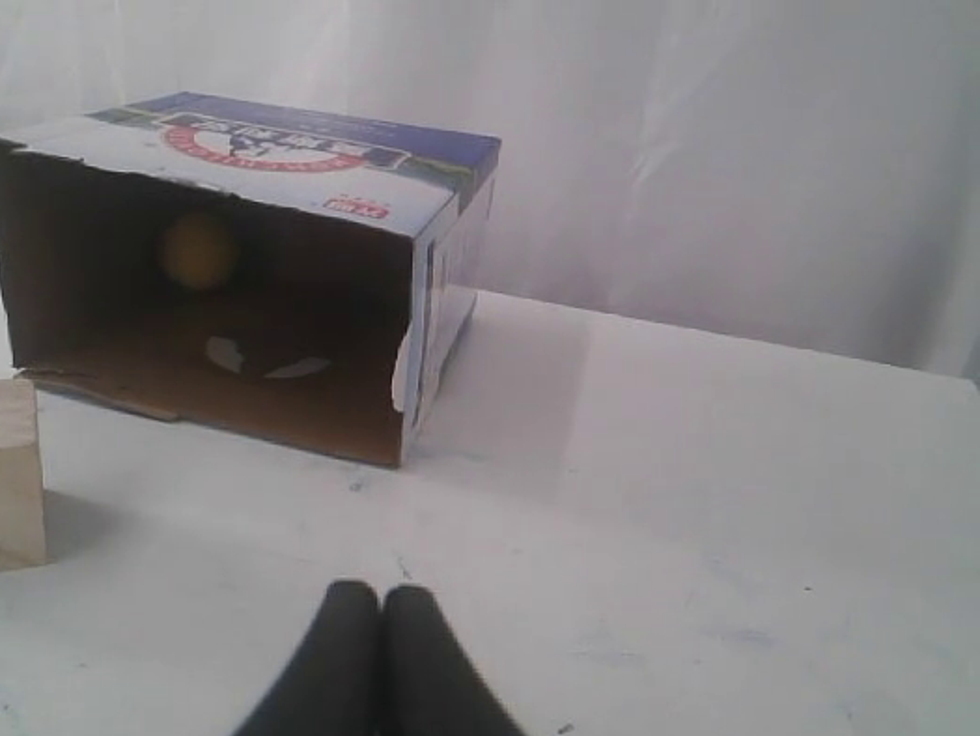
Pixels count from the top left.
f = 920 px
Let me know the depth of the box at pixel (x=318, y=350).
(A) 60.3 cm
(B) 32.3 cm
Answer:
A
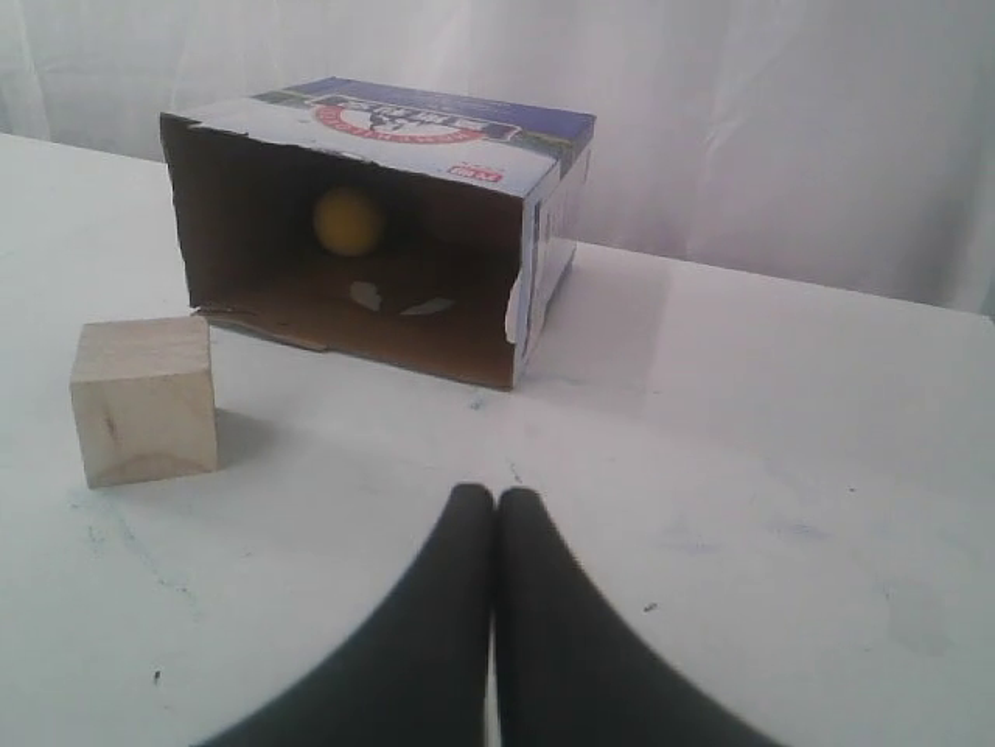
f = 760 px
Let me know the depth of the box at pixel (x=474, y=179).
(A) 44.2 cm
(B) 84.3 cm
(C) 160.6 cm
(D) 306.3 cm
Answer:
A
